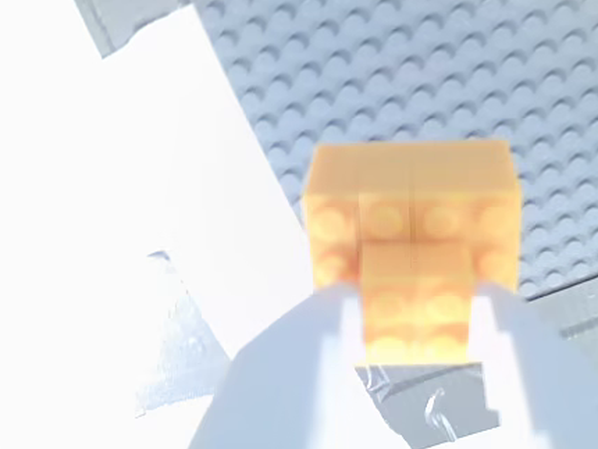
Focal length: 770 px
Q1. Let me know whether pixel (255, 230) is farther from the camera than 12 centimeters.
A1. Yes.

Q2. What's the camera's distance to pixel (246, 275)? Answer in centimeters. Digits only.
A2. 22.6

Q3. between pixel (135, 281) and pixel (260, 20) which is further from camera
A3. pixel (135, 281)

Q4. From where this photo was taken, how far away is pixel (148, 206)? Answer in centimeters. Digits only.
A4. 22.0

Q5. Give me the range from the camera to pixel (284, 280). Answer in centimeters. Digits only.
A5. 22.5

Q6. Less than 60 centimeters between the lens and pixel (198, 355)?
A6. Yes.

